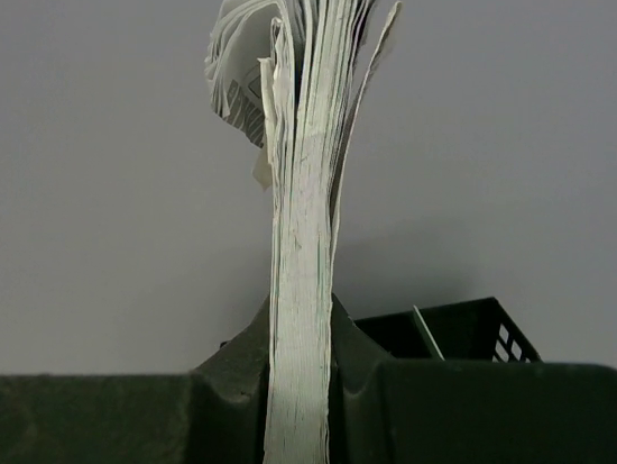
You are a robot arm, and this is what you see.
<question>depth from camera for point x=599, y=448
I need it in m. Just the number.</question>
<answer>0.031</answer>
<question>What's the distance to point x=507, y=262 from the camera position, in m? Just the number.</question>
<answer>0.416</answer>
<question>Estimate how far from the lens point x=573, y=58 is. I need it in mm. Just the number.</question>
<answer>343</answer>
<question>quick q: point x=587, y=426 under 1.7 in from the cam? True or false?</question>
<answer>true</answer>
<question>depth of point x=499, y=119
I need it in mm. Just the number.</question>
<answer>355</answer>
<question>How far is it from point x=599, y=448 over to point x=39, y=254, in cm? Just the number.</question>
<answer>38.4</answer>
